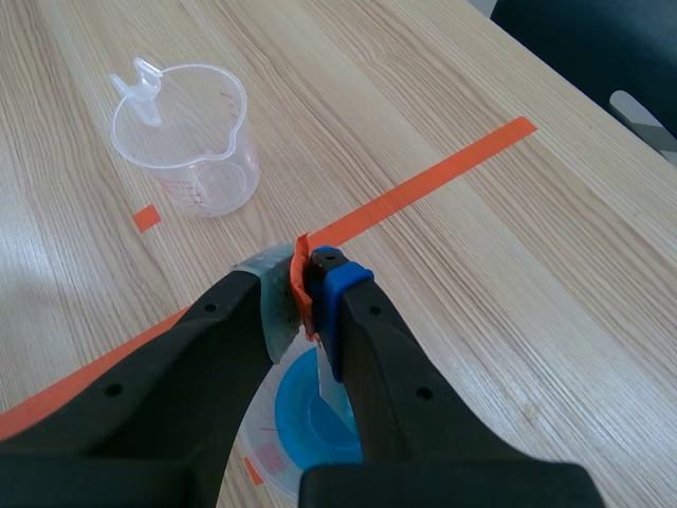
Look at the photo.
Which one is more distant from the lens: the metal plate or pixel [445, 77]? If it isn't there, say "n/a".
n/a
Locate the blue solution and estimate the distance from the camera (centimetres). If it isn't there, say "n/a".
[308, 414], 26 cm
